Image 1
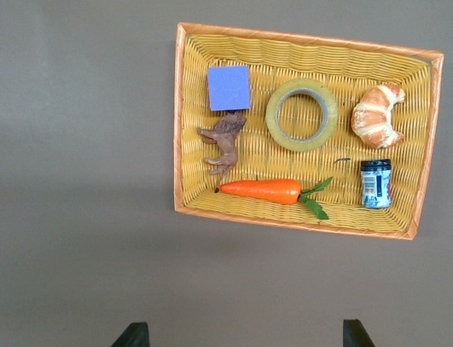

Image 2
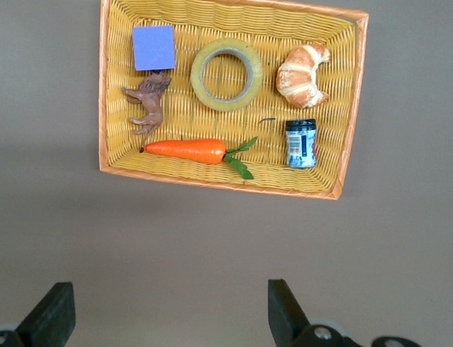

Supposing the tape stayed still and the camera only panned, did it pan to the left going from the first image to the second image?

No.

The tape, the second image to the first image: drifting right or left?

Right.

